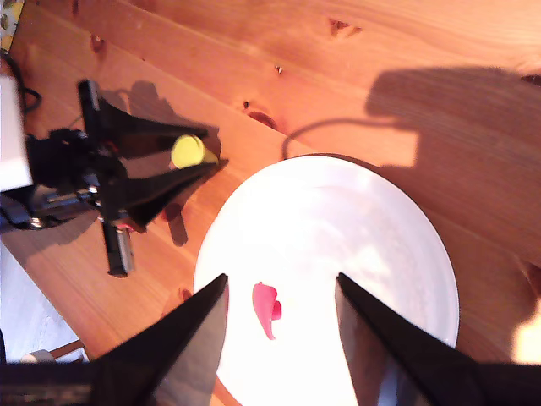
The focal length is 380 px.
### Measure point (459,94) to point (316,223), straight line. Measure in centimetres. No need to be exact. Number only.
13

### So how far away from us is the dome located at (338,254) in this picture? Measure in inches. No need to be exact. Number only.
11

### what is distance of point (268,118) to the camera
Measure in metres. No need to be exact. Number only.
0.32

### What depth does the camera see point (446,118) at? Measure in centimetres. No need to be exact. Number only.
25

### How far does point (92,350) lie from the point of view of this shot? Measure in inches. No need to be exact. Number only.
17

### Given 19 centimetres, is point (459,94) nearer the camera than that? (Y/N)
N

